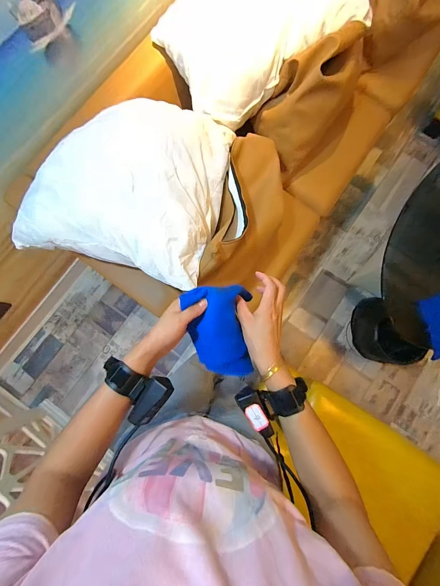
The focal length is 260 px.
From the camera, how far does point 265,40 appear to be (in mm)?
793

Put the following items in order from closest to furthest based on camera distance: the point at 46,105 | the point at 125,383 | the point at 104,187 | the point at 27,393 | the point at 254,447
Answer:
the point at 125,383
the point at 254,447
the point at 104,187
the point at 46,105
the point at 27,393

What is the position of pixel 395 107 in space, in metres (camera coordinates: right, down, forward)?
(0.771, -0.816, 1.157)

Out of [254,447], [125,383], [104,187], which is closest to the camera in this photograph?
[125,383]

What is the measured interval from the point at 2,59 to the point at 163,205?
0.53 metres

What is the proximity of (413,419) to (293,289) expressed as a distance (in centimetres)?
89.7

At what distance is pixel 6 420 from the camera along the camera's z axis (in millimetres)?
1164

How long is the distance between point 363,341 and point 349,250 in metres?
0.52

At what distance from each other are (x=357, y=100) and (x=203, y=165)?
811 millimetres

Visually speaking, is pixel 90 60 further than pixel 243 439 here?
Yes

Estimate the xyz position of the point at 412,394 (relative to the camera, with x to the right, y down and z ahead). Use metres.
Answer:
(1.000, 0.528, 1.372)

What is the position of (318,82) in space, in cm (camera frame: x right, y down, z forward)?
(29.0, -62.3, 78.0)

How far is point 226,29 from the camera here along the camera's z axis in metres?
0.82

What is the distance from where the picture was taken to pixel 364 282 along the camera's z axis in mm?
1461

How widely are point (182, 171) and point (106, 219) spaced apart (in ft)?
0.75

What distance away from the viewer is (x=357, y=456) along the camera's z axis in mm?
925

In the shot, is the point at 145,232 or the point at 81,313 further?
the point at 81,313

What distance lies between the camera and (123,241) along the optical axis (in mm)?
639

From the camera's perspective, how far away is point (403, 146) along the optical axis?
1.66 metres

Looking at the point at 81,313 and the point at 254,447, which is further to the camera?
the point at 81,313

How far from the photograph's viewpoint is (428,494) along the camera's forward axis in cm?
86.0

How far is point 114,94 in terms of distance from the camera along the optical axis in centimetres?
88.8

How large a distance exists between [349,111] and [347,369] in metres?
1.18
